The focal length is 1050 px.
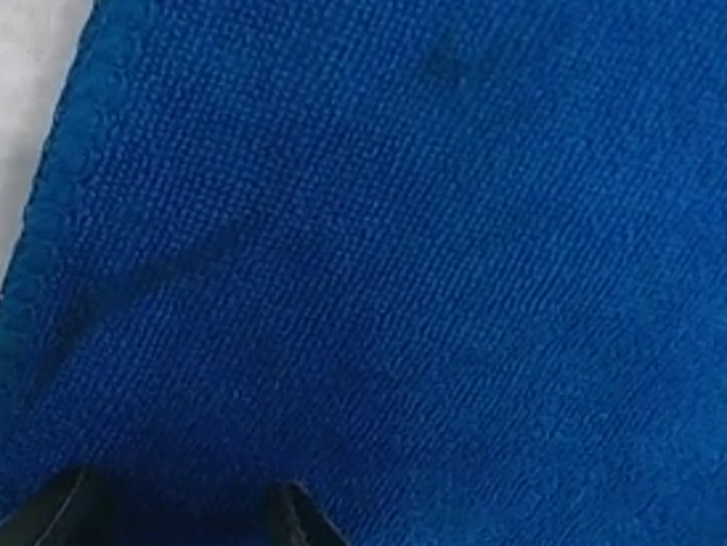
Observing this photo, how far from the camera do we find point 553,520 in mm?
168

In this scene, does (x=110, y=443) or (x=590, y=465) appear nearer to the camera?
(x=110, y=443)

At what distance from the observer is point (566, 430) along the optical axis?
16.0 centimetres

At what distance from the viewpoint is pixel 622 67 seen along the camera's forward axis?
5.35 inches

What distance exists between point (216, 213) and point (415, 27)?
0.032 metres

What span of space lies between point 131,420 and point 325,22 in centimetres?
5.7

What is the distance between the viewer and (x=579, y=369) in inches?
6.12

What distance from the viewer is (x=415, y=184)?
0.136 meters

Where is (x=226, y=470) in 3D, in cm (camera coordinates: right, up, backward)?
(-2.0, -2.8, -14.8)

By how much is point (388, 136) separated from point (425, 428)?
0.045 m

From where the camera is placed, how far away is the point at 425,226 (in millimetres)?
139

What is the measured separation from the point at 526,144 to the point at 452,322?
1.02 inches

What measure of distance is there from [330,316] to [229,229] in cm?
1.9

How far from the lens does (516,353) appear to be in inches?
5.96

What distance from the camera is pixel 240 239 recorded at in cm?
13.3

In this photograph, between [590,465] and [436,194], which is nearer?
[436,194]

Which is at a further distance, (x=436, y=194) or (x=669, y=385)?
(x=669, y=385)

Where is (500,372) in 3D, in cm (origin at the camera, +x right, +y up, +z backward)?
(1.9, -1.4, -15.2)

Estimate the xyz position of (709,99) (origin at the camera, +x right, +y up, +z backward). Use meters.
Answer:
(0.043, 0.021, -0.141)

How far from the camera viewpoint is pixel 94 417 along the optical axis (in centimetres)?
13.7

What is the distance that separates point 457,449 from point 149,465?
0.046 meters
